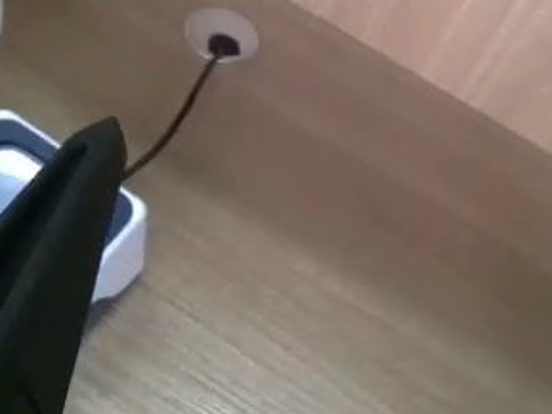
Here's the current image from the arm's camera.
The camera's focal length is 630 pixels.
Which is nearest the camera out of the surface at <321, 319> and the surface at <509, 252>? The surface at <321, 319>.
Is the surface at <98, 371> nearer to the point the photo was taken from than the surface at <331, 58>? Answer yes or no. Yes.
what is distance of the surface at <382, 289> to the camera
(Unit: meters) 0.391 meters.
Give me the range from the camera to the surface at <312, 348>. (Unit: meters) 0.359 meters.
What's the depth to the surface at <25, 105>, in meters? 0.399 meters.
